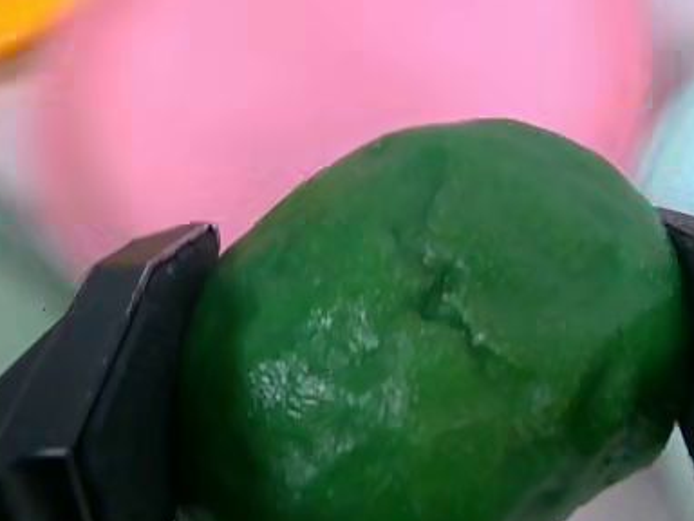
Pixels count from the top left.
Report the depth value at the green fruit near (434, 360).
7.0 cm
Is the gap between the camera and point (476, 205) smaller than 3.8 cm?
no
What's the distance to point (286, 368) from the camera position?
7.2 cm
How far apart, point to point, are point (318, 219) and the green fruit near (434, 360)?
2.1 cm
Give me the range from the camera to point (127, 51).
25.7 cm
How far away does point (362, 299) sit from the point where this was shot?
7.3 cm
